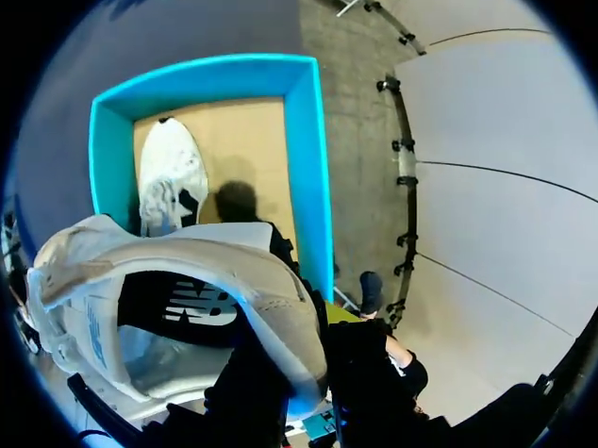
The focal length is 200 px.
Prompt: I want the one farther from the camera, point <467, 174> or the shoebox located at <317, 167>.
Response: Farther: point <467, 174>

Prompt: What's the z-distance of point <372, 223> from the camera?
Response: It's roughly 144.3 centimeters from the lens.

Prompt: From this vantage point, how far off is point <393, 190>?
Response: Depth: 144.6 centimeters.

Prompt: How far away does point <269, 123> sit from the point where this was shot?
Response: Roughly 31.7 centimeters.

Prompt: What's the camera's distance to point <156, 139>?
Response: Close to 21.0 centimeters.

